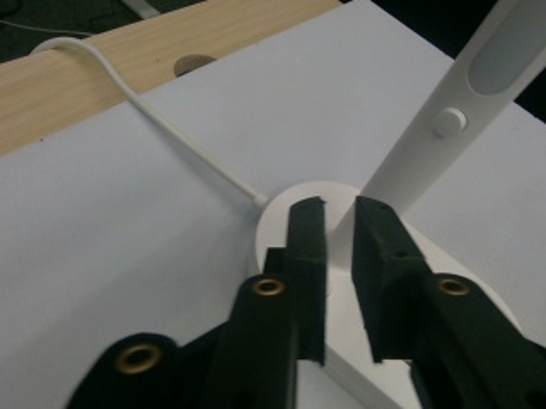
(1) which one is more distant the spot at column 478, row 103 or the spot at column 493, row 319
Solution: The spot at column 478, row 103
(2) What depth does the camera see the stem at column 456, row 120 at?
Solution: Approximately 11 cm
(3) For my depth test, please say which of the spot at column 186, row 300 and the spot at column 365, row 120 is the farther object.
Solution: The spot at column 365, row 120
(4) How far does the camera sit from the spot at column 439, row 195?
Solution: Approximately 29 cm
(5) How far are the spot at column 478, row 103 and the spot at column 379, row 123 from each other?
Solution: Approximately 22 cm
